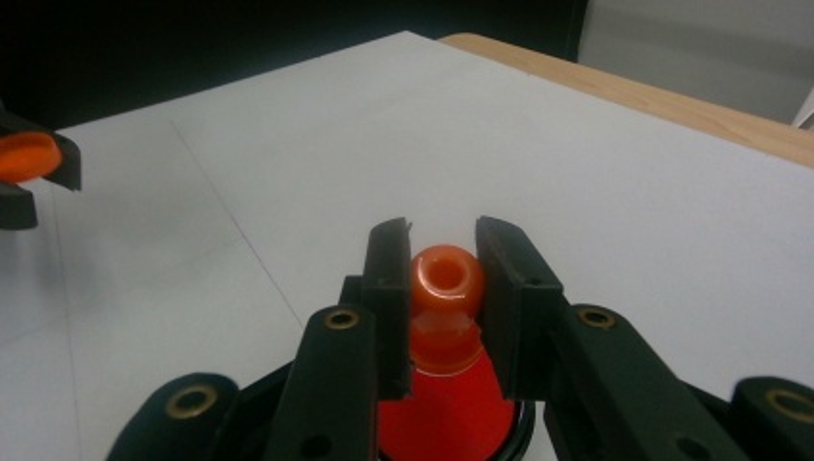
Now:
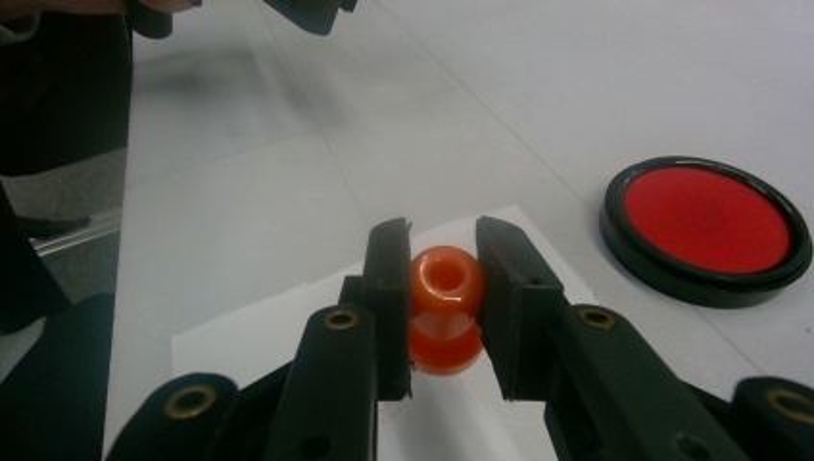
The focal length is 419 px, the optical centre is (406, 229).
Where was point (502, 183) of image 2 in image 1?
[256, 366]
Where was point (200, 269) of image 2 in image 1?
out of view
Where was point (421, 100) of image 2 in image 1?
[195, 261]
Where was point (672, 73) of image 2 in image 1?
[451, 198]
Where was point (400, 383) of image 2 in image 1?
on the gripper
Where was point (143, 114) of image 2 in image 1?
out of view
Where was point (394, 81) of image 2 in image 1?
[172, 239]
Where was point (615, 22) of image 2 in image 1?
[408, 143]
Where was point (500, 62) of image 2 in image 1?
[288, 202]
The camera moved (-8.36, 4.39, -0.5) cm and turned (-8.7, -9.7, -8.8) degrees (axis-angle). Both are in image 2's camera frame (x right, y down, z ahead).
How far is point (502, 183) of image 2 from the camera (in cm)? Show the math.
In image 1: (256, 366)
Lens distortion: small
With the camera's turn undone = (256, 366) rotated by (8.7, 9.7, 8.8) degrees = (323, 277)
Shift in x = 323 - 502 = -179 px
Pixels from centre = 323 - 406 = -83 px
Depth = (focal length * move right - pixels from centre * move ahead) / shift = (419 * (-8.36) - (-83) * (-0.5)) / (-179) = (-3502.84 - 41.5) / (-179) = -3544.34 / (-179) = 19.8 cm
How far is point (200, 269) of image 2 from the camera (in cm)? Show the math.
In image 1: out of view, so can't triangulate
Depth ≈ 17.7 cm
